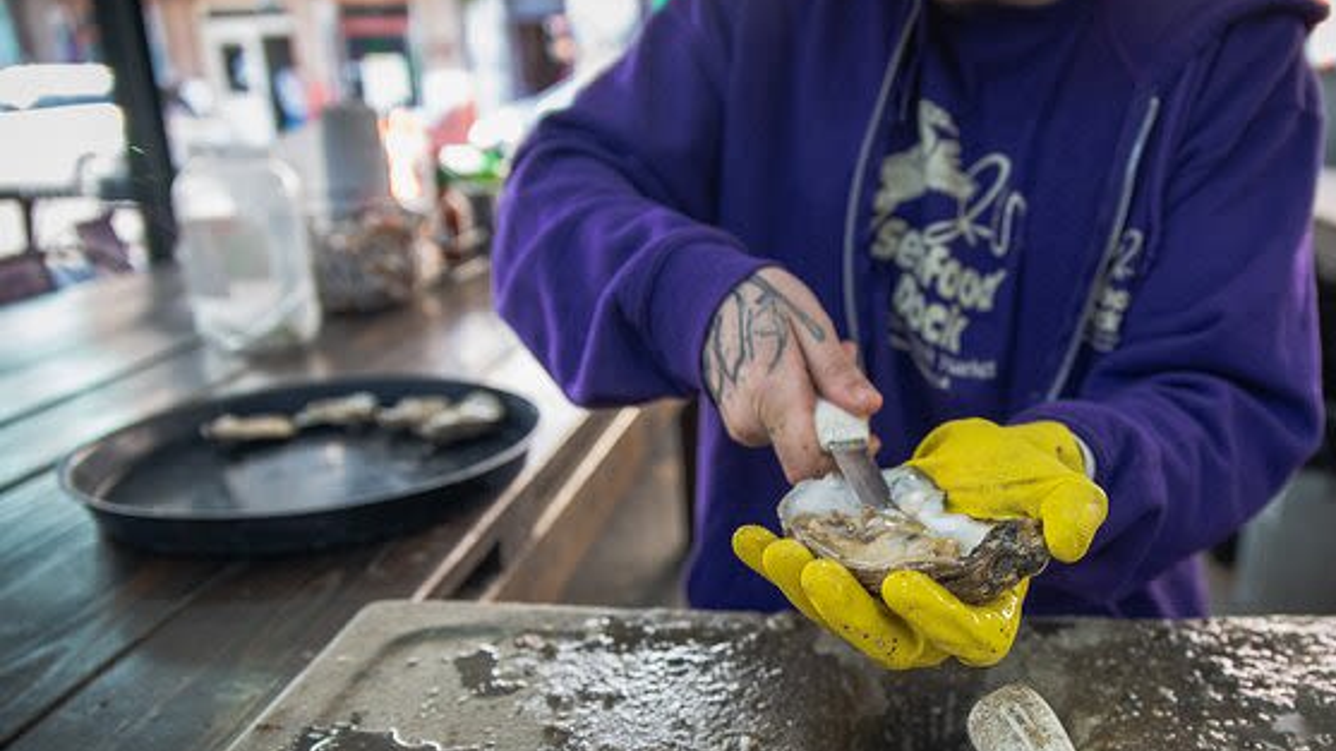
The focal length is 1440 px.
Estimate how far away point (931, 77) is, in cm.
99.9
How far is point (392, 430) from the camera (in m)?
1.202
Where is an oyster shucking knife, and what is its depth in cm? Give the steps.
Location: (852, 452)
Edges: (819, 399), (883, 507)
Span in pixels = sqrt((883 - 819)^2 + (507 - 399)^2) = 126 px
True span ≈ 6.9 cm
Depth = focal length * true span / span in pixels = 1440 * 6.9 / 126 = 78.9 cm
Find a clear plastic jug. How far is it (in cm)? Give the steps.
Location: (245, 253)
Edges: (221, 149), (269, 351)
Span in pixels = sqrt((269 - 221)^2 + (351 - 149)^2) = 208 px
True span ≈ 22.2 cm
Depth = focal length * true span / span in pixels = 1440 * 22.2 / 208 = 153.7 cm
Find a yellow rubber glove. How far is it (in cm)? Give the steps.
Location: (915, 593)
Edges: (819, 622), (1082, 464)
Span in pixels = sqrt((1082 - 819)^2 + (622 - 464)^2) = 307 px
True span ≈ 15.3 cm
Depth = focal length * true span / span in pixels = 1440 * 15.3 / 307 = 71.8 cm
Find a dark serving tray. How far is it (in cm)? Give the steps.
Location: (286, 473)
Edges: (70, 493), (526, 449)
Span in pixels = sqrt((526 - 70)^2 + (493 - 449)^2) = 458 px
True span ≈ 34.5 cm
Depth = focal length * true span / span in pixels = 1440 * 34.5 / 458 = 108.5 cm
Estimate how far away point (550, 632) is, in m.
0.837
